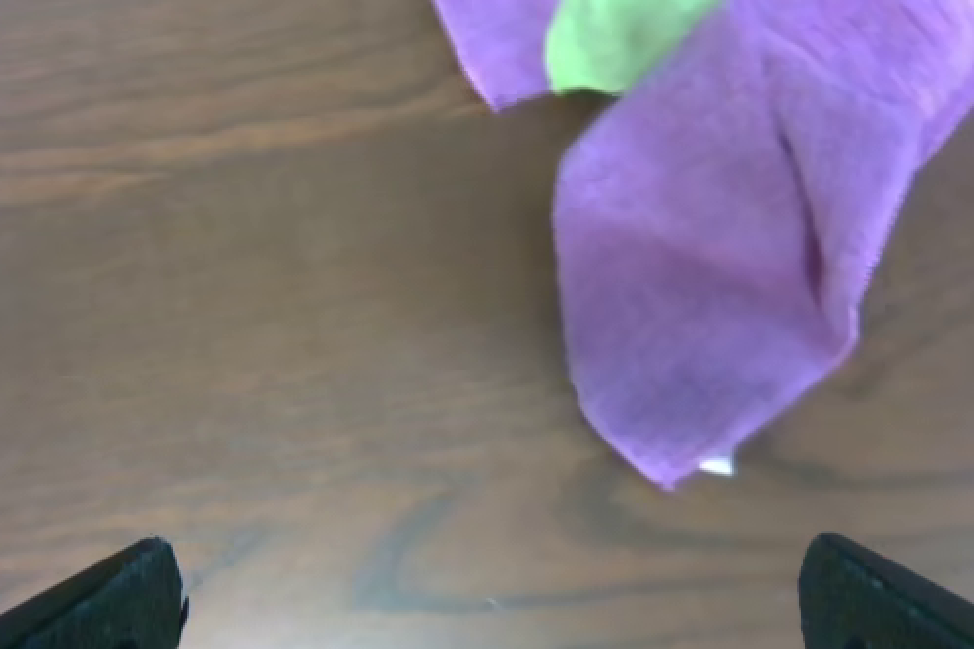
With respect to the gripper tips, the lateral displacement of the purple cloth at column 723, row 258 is 106 millimeters to the right.
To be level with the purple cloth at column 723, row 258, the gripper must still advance 202 millimeters.
